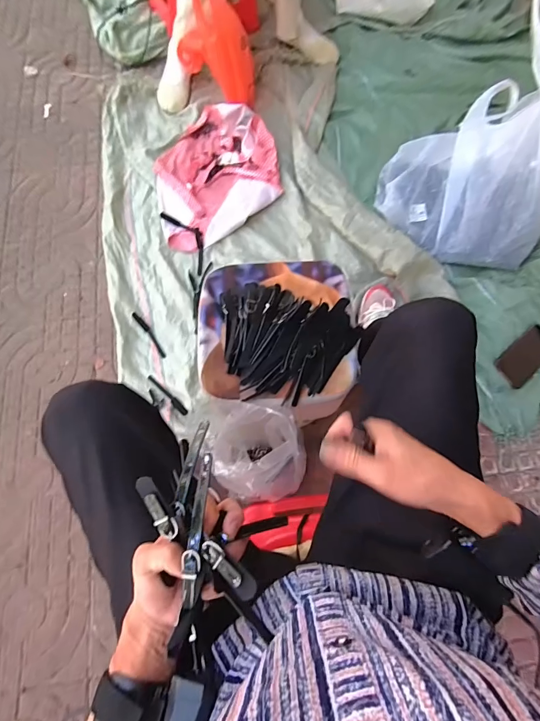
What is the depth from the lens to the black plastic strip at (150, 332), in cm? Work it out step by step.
Opposite edges: (133, 311), (166, 357)
Real span across the line of sight ≈ 13.6 cm
Apparent span = √((166 - 133)² + (357 - 311)²) = 57 px
Focal length ≈ 370 px
Depth = focal length × real span / apparent span = 370 × 13.6 / 57 = 88.3 cm
